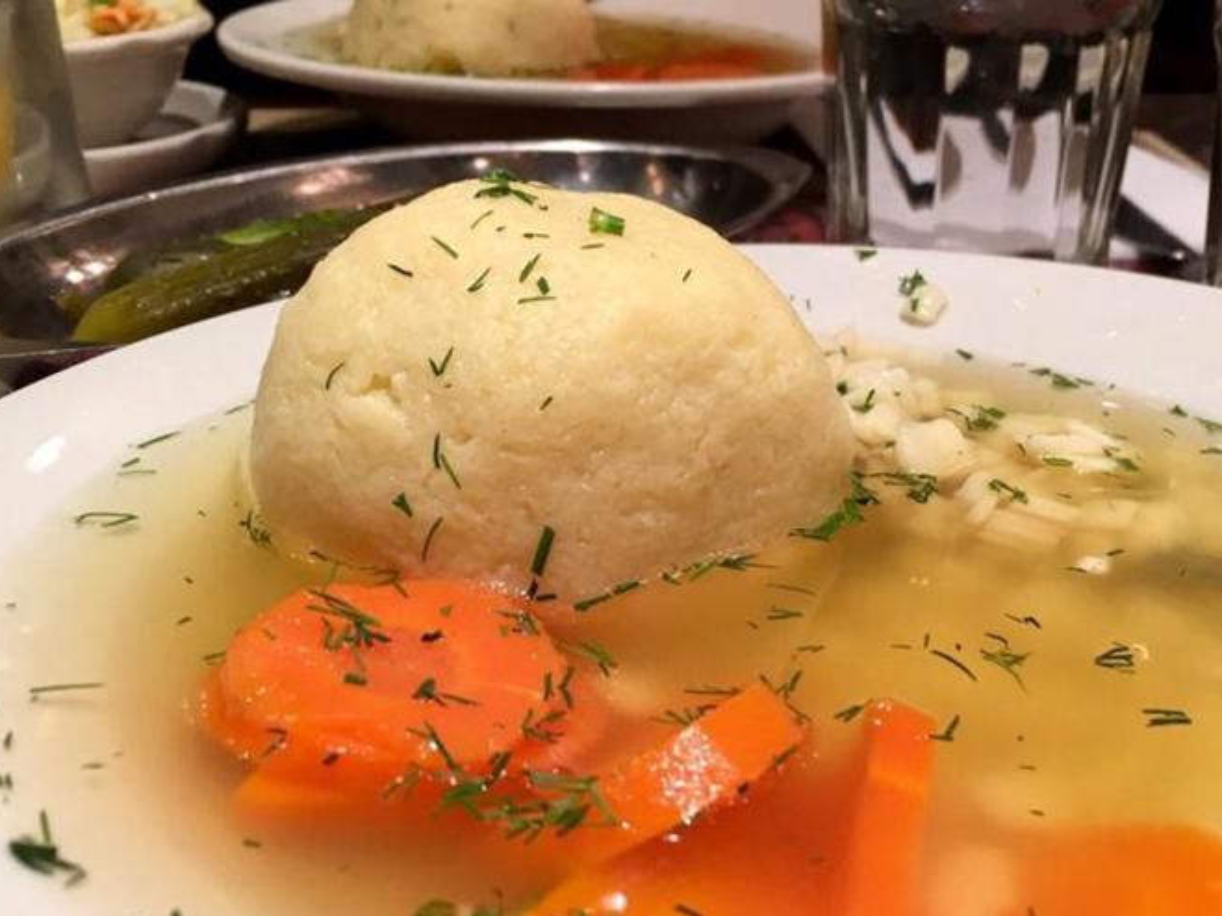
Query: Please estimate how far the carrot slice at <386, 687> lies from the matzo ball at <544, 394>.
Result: Looks like 4.5 cm.
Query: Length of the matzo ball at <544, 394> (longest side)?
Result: I'd say 7.1 cm.
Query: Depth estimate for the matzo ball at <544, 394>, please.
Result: I'd say 25.9 cm.
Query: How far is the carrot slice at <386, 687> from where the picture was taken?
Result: Depth: 23.3 cm.
